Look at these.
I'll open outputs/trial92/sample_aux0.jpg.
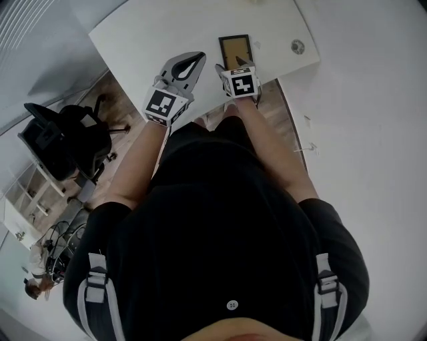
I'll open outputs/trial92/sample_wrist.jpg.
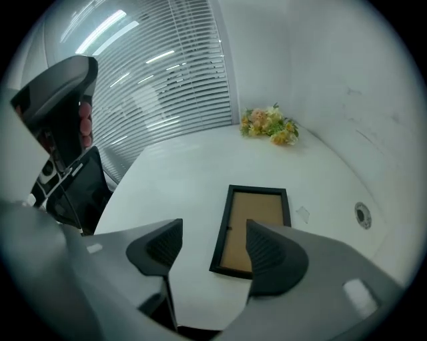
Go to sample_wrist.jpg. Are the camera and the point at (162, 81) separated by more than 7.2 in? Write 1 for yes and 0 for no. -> 1
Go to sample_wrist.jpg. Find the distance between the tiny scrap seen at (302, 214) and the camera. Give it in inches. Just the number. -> 5.5
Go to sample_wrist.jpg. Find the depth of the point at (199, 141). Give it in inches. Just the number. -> 16.2
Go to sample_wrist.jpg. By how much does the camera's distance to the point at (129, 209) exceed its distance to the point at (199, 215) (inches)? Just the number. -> 1.5
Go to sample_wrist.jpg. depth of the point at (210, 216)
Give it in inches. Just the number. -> 7.1
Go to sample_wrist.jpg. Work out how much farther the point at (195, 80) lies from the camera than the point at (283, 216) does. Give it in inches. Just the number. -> 8.4
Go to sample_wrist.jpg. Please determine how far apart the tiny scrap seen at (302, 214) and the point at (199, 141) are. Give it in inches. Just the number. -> 15.9
